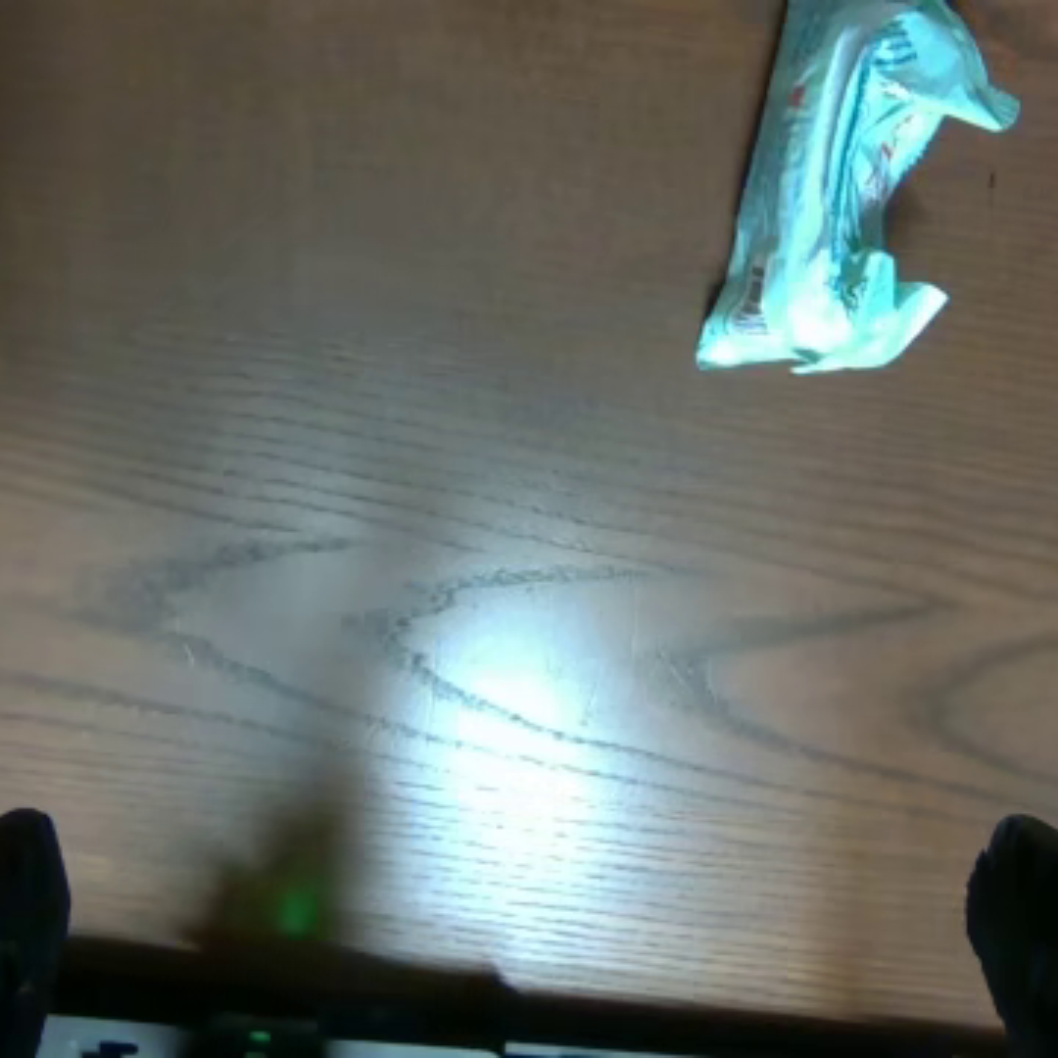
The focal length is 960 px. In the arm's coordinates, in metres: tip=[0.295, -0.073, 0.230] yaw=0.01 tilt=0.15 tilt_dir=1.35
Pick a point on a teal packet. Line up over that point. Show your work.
Teal packet: at (880, 72)
Where the gripper would land: (488, 413)
Offset right in the image ≈ 0.101 m
Offset up in the image ≈ 0.101 m
Image right, in the arm's axes = (cos(yaw), sin(yaw)) = (cos(0.01), sin(0.01)) = (1.000, 0.010)
Image up, in the arm's axes = (-sin(yaw), cos(yaw)) = (-0.010, 1.000)
Move = offset right × image right + offset up × image up = 0.101 × (1.000, 0.010) + 0.101 × (-0.010, 1.000) = (0.100, 0.102) m
New position = tip + move = (0.295, -0.073) + (0.100, 0.102) = (0.395, 0.029) m
Length of the move = √(0.100² + 0.102²) = 0.143 m
Lined up before moving (within 0.02 m)? 0.143 ≥ 0.02, so no
